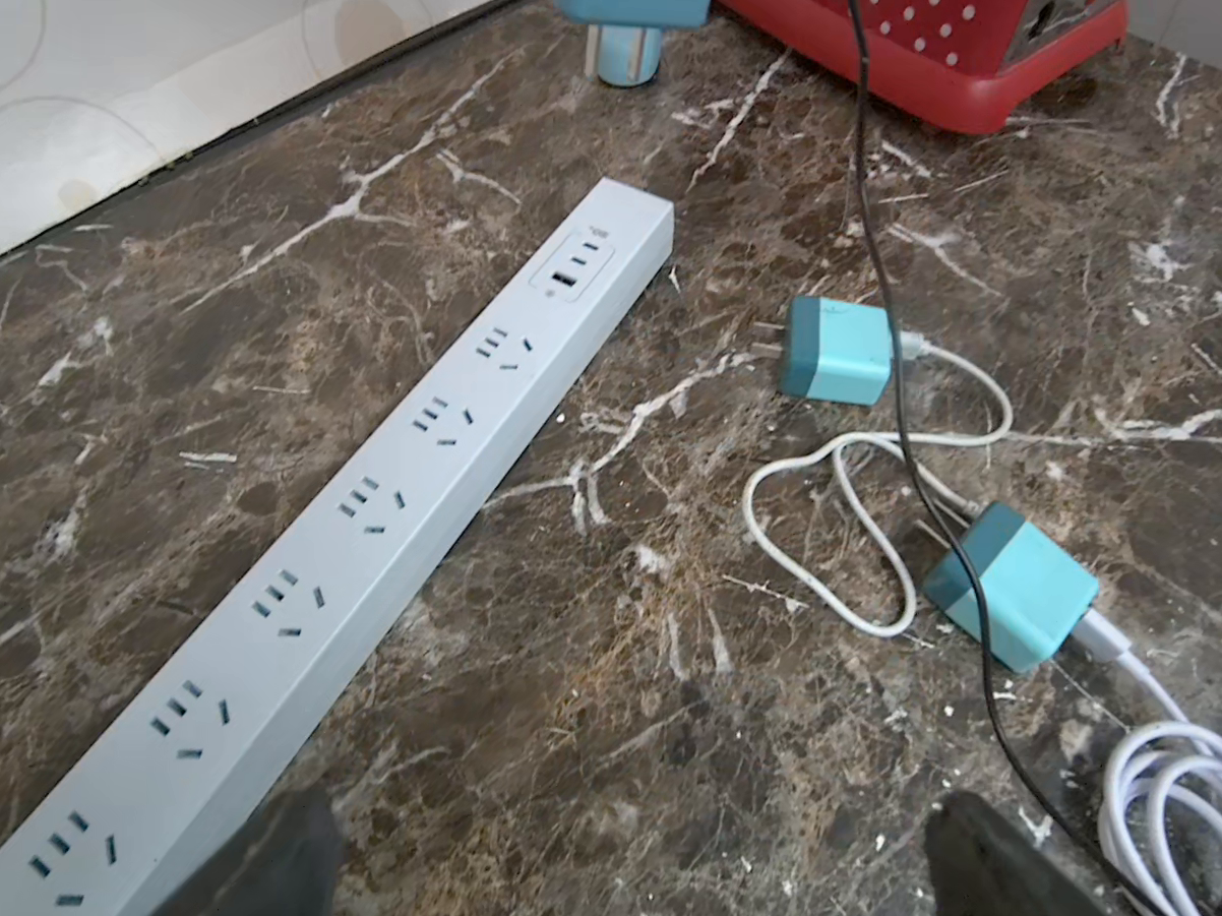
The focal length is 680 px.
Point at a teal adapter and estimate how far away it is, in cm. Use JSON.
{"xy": [834, 340], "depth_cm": 30.5}
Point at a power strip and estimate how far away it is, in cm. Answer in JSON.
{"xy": [170, 780], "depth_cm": 20.8}
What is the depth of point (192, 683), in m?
0.22
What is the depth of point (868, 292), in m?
0.36
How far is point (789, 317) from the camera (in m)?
0.32
